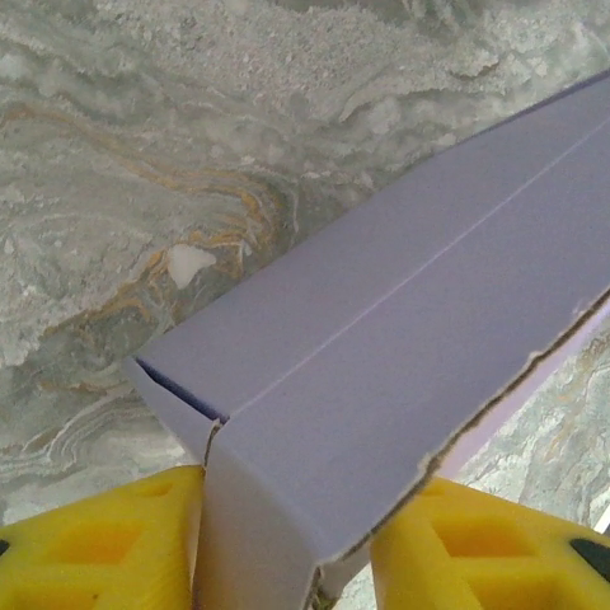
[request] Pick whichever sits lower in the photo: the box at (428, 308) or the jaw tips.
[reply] the jaw tips
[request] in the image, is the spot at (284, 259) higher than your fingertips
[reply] yes
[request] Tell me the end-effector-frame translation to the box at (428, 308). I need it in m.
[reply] right: 0.03 metres, then up: 0.03 metres, then forward: 0.02 metres
